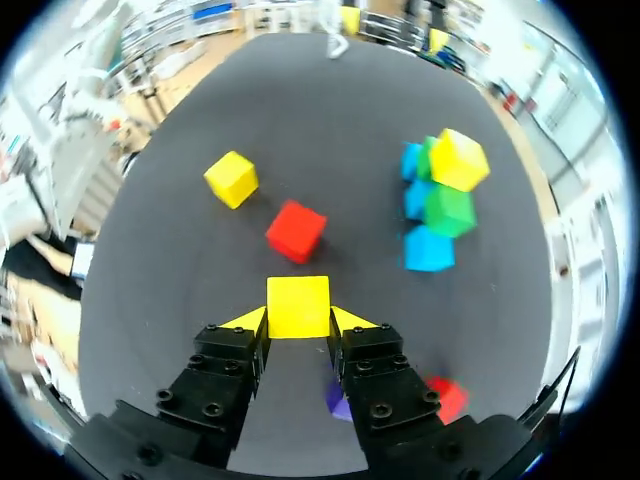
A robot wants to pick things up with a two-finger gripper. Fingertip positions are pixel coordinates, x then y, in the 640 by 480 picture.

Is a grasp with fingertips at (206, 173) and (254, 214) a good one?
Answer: Yes

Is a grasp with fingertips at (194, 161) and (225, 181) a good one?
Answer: No

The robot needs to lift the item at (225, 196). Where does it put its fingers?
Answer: [[224, 211], [259, 171]]

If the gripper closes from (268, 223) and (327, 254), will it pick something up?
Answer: Yes

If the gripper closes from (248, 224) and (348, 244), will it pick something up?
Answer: Yes

